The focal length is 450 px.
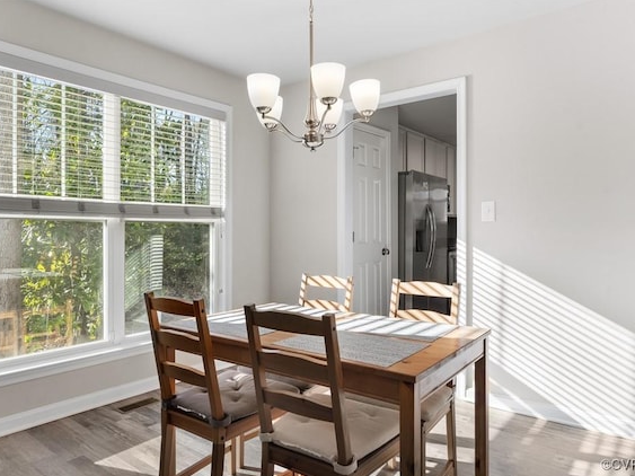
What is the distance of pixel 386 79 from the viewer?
3.54 meters

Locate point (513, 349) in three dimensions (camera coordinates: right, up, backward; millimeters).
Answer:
(1297, -735, -2988)

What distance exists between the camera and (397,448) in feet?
5.42

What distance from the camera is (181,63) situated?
3.53 meters

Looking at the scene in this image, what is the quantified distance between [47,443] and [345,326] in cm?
179

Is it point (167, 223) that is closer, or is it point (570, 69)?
point (570, 69)

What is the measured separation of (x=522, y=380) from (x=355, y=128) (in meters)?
2.44

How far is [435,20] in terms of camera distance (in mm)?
2939

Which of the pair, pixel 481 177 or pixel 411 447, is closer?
pixel 411 447

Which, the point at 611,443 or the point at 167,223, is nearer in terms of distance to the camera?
the point at 611,443

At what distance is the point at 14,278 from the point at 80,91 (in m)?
1.26

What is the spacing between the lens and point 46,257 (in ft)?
9.19

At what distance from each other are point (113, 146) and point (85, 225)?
58 centimetres

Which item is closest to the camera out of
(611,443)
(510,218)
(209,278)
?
(611,443)

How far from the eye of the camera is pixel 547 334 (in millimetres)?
2855

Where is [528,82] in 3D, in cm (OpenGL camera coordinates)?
(137, 101, -294)

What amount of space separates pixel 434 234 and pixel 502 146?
2.14 metres

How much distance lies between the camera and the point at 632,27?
2603 mm

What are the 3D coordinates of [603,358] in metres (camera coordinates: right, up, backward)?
(1.69, -0.71, -2.67)

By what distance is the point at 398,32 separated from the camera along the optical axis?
309 cm

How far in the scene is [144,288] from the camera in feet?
10.9

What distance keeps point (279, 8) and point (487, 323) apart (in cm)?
246

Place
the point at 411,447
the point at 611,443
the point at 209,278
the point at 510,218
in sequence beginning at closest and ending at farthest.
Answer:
the point at 411,447 < the point at 611,443 < the point at 510,218 < the point at 209,278
